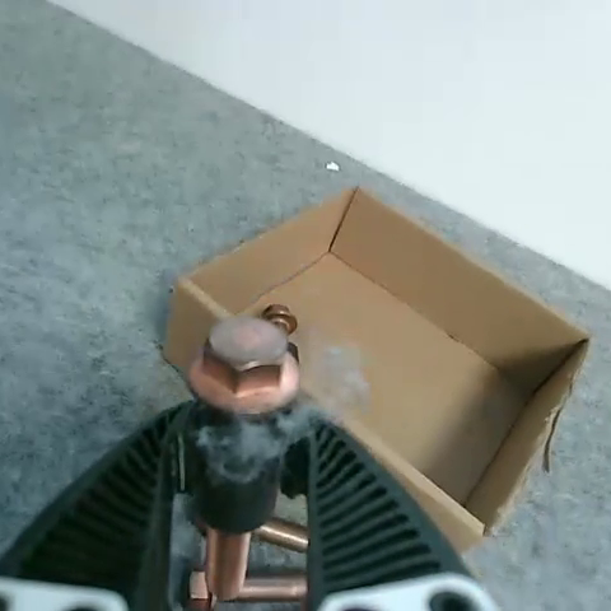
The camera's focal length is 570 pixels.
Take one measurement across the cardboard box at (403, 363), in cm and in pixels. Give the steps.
Actual size ~ 15.7 cm
Edges: (231, 252), (539, 451)
Apparent size = sqrt((539 - 231)**2 + (451 - 252)**2) = 367 px
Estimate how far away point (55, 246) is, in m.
0.312
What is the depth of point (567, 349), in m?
0.301
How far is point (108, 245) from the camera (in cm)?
32.4
